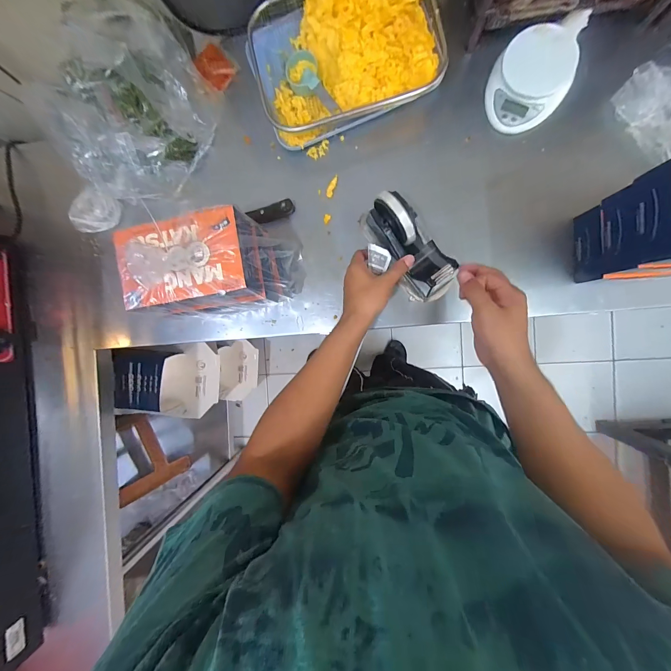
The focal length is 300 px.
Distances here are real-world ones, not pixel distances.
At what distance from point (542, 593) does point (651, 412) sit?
5.696 ft

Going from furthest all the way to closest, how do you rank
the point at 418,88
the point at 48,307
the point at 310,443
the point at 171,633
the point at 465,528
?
the point at 48,307 → the point at 418,88 → the point at 310,443 → the point at 465,528 → the point at 171,633

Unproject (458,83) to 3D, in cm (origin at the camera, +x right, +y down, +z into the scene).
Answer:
(21.4, -44.1, 53.2)

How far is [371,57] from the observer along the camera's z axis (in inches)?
18.67

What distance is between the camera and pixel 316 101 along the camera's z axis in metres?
0.536

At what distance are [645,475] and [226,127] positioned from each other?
1.928 meters

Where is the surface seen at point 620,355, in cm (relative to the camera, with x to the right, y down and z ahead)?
(125.9, 8.9, 134.1)

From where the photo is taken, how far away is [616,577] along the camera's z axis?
7.75 inches

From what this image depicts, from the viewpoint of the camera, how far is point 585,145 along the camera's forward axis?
516 millimetres

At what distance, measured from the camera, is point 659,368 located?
1334mm

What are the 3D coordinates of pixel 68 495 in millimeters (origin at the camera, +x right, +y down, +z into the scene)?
(-649, 388, 738)

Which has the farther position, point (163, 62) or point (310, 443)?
point (163, 62)

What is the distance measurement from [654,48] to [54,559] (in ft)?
5.065

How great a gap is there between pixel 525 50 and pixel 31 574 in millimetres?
1394

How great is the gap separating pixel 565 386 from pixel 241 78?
1.628m

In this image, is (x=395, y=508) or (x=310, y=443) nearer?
(x=395, y=508)

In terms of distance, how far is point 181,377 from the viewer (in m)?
1.078

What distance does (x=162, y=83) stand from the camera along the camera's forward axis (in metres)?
0.511

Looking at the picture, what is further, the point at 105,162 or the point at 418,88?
the point at 105,162

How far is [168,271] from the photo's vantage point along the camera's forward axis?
0.398m

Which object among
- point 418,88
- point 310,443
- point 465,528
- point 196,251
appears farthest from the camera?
point 418,88

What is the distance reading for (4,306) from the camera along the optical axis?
62.0 cm

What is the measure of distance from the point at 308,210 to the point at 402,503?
0.492 m
